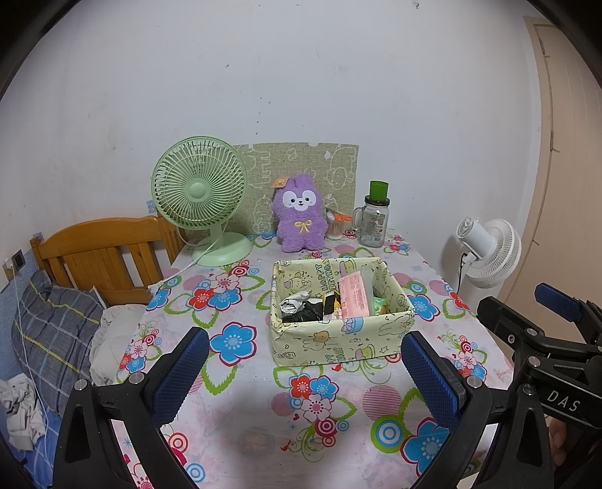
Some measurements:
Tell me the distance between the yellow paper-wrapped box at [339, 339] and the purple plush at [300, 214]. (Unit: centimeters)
38.8
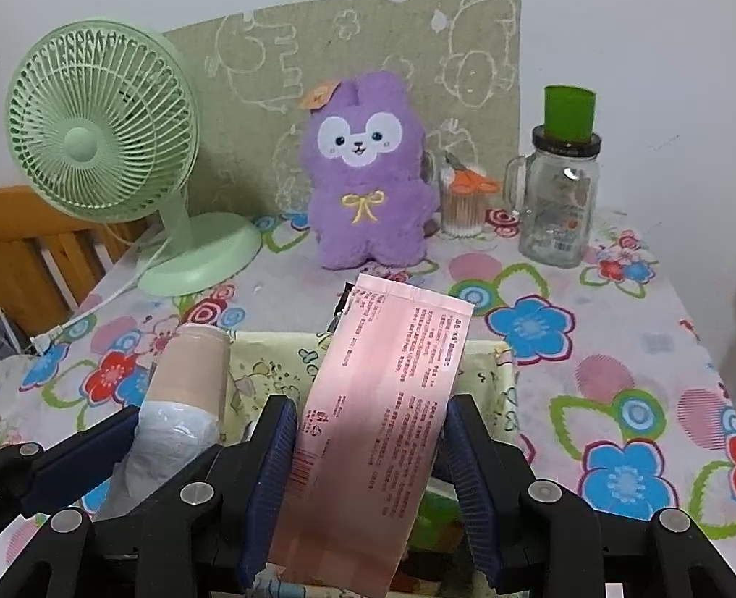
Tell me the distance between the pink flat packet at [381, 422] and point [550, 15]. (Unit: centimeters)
50.0
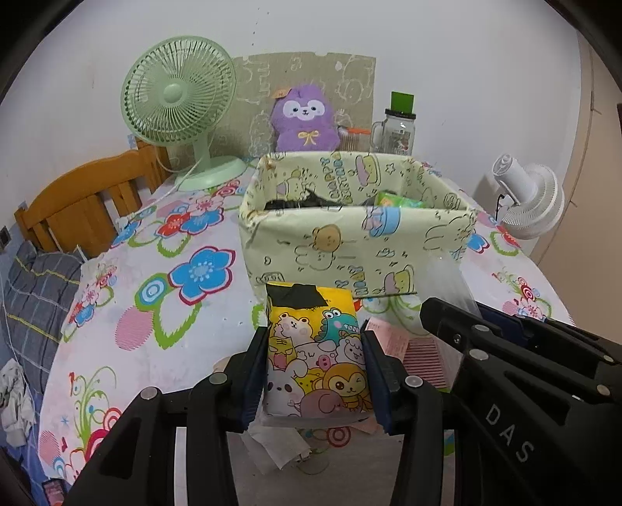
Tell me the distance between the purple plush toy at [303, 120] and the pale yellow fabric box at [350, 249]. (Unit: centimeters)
39.5
